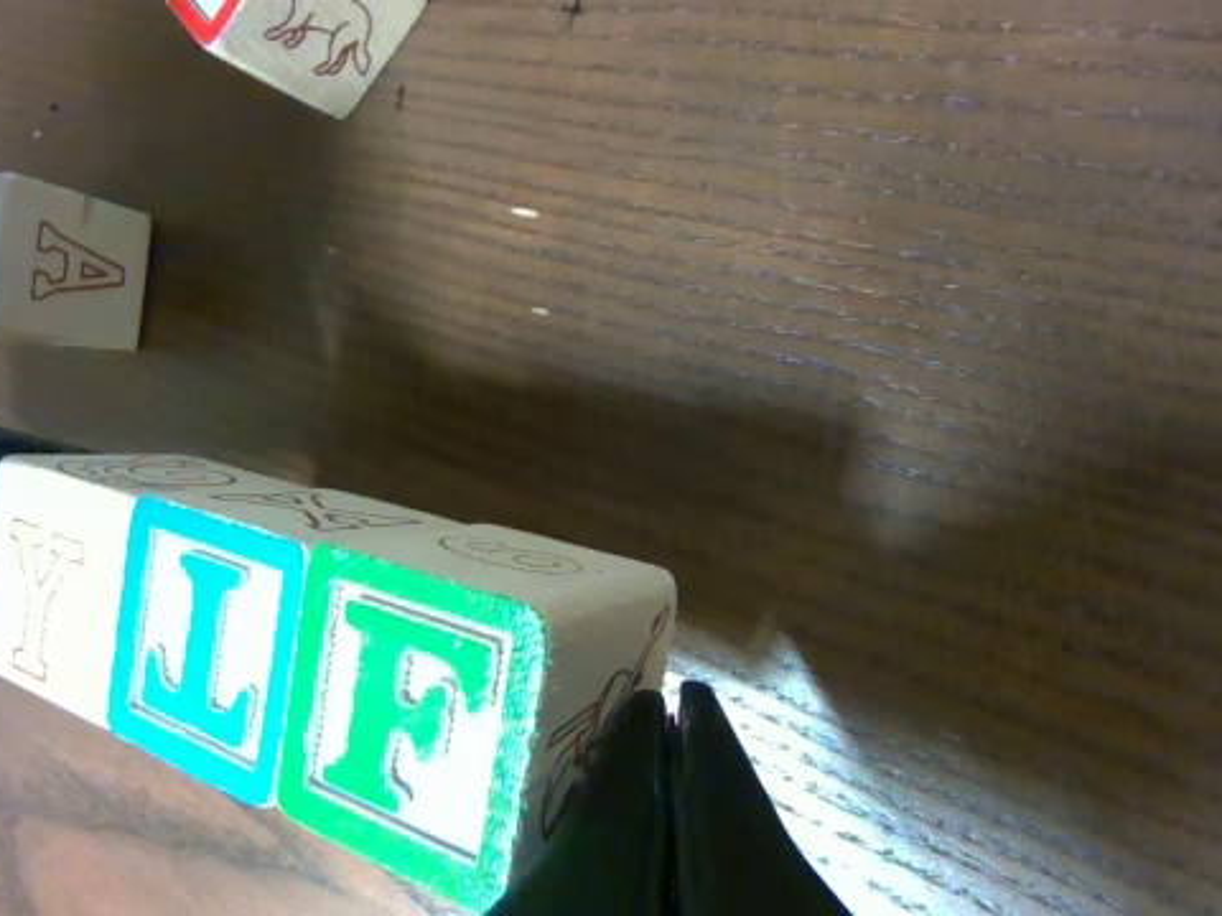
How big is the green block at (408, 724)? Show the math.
Physical span ≈ 2.9 cm
Edge pixels: (384, 863), (434, 578)
Span in pixels = √((434 - 384)² + (863 - 578)²) = 289 px
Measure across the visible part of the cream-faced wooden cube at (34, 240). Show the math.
Physical span ≈ 2.9 cm
Edge pixels: (21, 334), (43, 185)
Span in pixels = √((43 - 21)² + (334 - 185)²) = 151 px
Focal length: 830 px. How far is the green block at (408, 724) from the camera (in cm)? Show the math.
Depth = focal length · physical span / span in pixels = 830 · 2.9 / 289 = 8.3 cm
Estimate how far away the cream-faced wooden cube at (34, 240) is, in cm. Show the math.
Depth = focal length · physical span / span in pixels = 830 · 2.9 / 151 = 15.9 cm
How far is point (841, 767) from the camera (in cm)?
11.5
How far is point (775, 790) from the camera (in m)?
0.119
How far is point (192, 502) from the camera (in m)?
0.096
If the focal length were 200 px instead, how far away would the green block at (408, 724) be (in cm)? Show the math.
Depth = focal length · physical span / span in pixels = 200 · 2.9 / 289 = 2.0 cm
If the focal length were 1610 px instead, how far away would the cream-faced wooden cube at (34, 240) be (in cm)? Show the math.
Depth = focal length · physical span / span in pixels = 1610 · 2.9 / 151 = 30.9 cm
